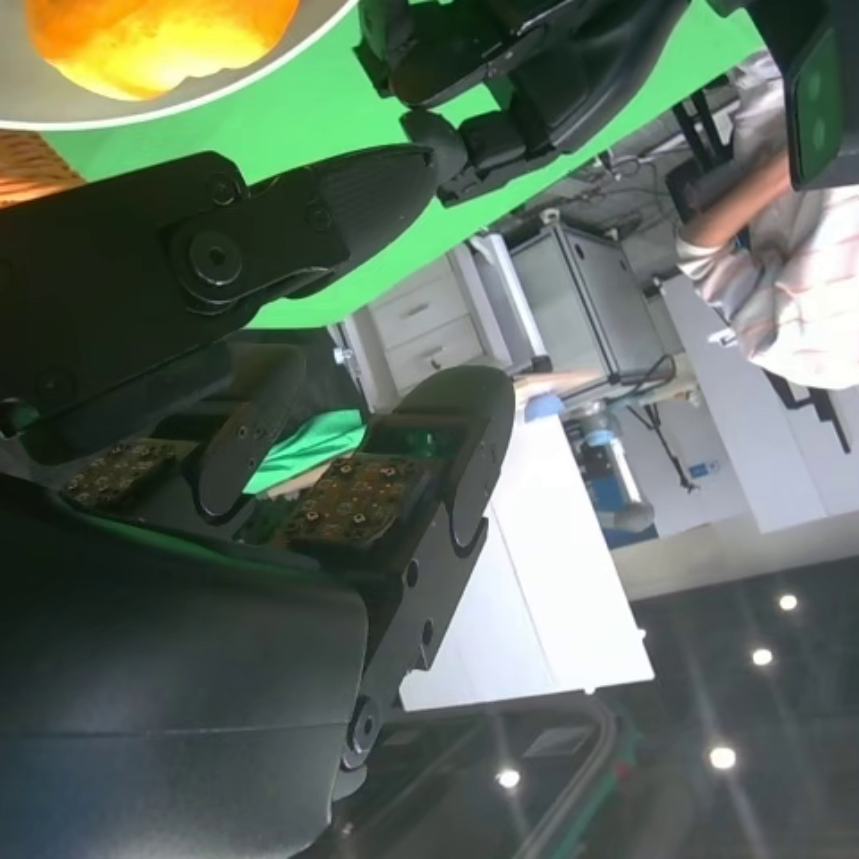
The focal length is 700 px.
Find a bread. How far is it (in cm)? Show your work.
Location: (154, 38)
Endpoints: (36, 51), (271, 51)
Apparent size = 271 - 36 = 235 px
Physical size: about 7.1 cm
Distance from the camera = focal length * physical size / apparent size = 700 * 7.1 / 235 = 21.1 cm
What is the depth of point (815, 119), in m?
0.265
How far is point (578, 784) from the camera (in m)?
3.762
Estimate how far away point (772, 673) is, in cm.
426.9
